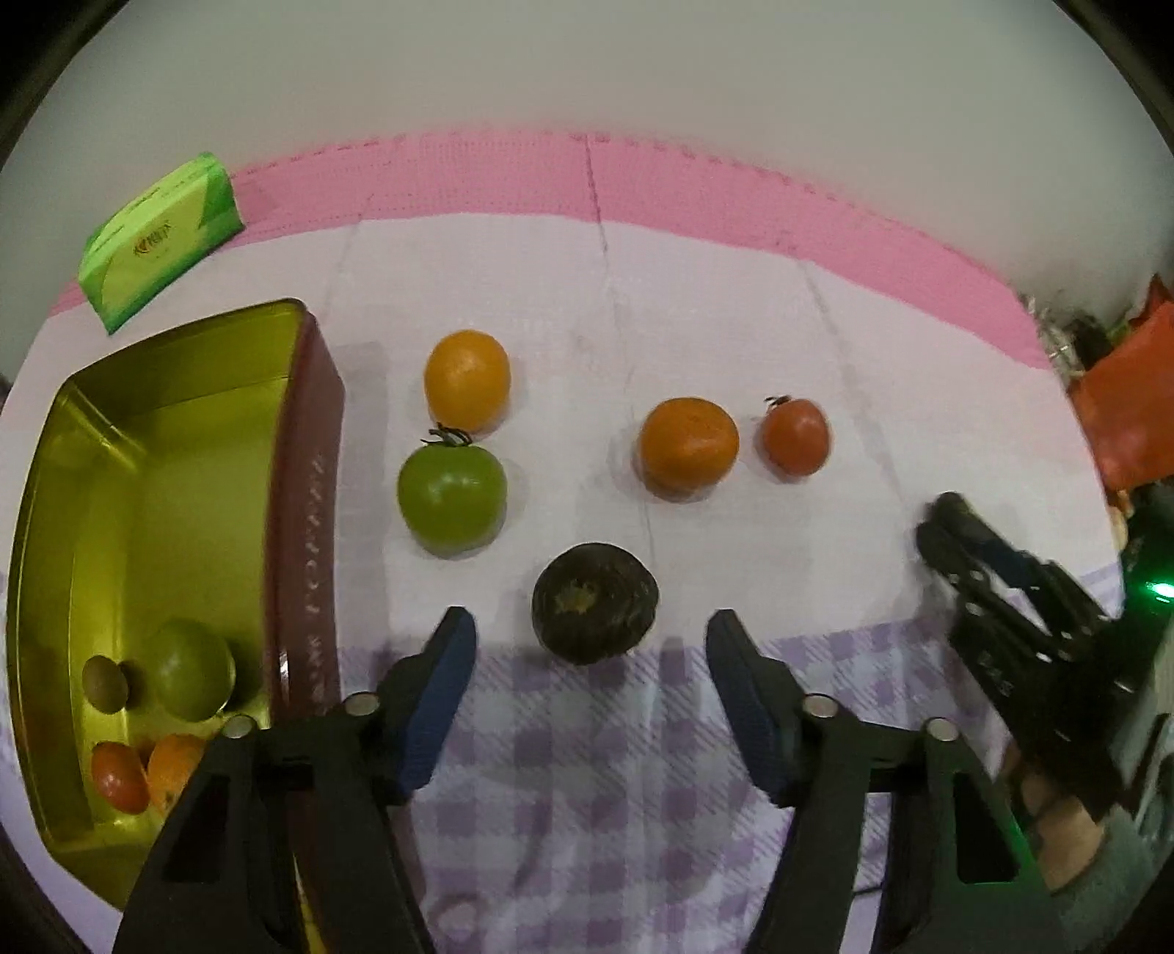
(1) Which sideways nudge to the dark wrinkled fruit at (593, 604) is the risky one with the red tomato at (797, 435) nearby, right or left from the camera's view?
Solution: right
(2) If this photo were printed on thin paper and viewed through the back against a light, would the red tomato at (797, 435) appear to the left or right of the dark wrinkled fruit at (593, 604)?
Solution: left
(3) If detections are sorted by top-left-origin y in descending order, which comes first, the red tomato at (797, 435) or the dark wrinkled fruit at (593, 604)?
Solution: the dark wrinkled fruit
